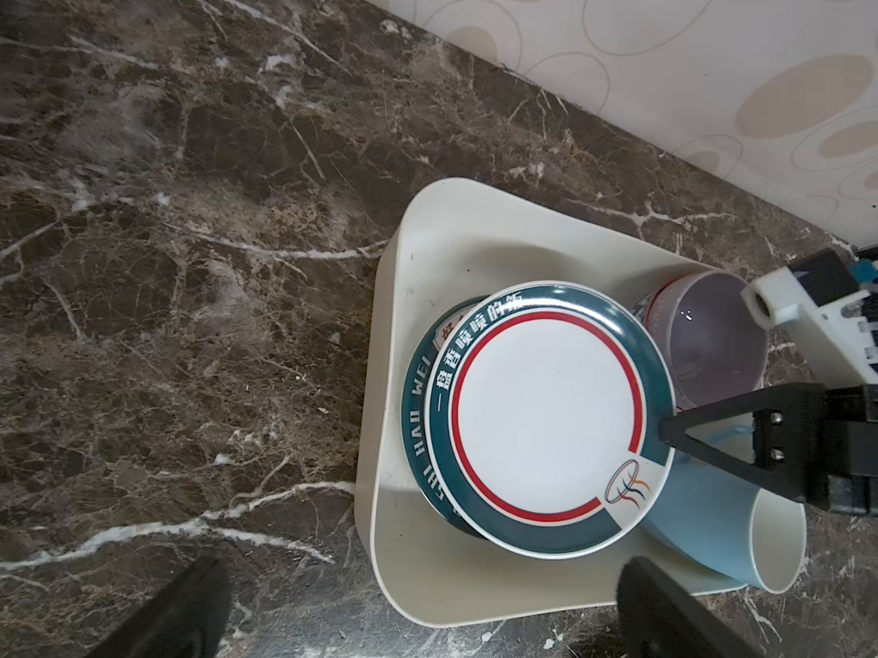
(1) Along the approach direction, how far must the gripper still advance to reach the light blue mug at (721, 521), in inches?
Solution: 6.1
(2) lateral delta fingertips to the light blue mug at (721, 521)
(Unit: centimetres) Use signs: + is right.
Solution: 23.2
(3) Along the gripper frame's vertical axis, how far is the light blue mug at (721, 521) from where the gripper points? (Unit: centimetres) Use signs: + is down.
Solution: 15.6
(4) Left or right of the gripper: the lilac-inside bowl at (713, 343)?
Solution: right
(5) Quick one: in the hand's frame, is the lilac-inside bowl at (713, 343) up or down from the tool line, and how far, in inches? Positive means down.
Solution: 2.7
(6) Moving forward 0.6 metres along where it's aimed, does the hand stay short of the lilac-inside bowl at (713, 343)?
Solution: No.
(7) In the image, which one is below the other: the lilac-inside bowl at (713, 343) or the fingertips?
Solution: The fingertips.
